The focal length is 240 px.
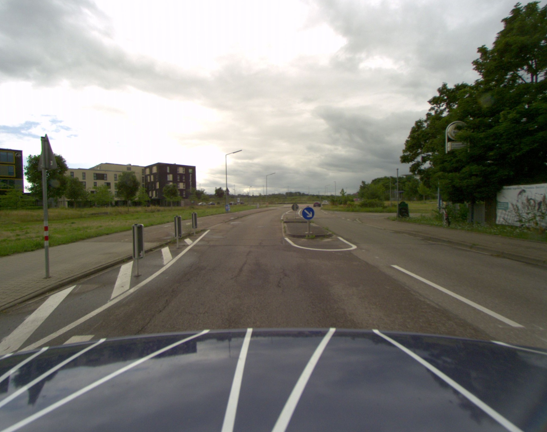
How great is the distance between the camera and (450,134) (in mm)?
12832

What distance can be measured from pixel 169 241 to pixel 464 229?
13434 mm

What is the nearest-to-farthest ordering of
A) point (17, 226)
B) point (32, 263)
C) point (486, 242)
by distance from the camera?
point (32, 263) < point (486, 242) < point (17, 226)

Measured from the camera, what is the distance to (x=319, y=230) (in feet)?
44.3

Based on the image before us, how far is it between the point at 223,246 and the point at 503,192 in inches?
486

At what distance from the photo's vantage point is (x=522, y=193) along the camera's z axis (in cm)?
1081

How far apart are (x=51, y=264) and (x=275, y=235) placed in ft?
29.8

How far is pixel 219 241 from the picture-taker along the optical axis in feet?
34.3

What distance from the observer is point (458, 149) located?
1283 centimetres

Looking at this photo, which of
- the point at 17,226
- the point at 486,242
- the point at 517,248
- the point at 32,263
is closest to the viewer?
the point at 32,263

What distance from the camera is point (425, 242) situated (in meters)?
10.6

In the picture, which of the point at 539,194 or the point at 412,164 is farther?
the point at 412,164

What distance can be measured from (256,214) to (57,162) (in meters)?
23.0

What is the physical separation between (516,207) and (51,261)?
17063 mm

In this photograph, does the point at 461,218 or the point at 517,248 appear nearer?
the point at 517,248

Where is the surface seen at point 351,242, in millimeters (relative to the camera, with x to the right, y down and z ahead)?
(3054, 1051, 10238)

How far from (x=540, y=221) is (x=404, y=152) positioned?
47.5ft

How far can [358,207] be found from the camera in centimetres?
4183

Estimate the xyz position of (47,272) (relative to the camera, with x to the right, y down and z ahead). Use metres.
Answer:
(-5.60, 1.39, 5.56)

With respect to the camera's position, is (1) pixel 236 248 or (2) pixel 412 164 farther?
(2) pixel 412 164

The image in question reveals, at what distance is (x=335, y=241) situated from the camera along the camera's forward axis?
10265mm

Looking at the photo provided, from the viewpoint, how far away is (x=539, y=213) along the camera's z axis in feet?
32.6

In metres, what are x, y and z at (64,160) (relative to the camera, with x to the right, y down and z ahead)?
(-21.98, -5.82, 23.37)
